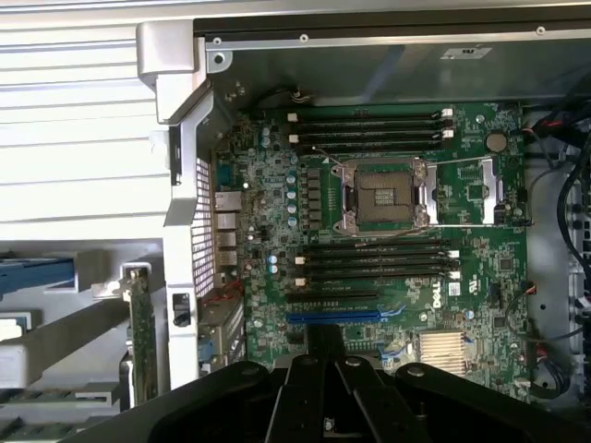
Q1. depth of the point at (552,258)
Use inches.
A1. Roughly 14 in

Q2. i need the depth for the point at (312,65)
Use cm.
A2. Roughly 25 cm

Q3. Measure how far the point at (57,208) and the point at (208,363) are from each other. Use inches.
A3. Roughly 10 in

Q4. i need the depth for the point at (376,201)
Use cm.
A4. Roughly 36 cm

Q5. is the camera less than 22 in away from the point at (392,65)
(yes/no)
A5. Yes

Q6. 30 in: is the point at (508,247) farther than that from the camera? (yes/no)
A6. No

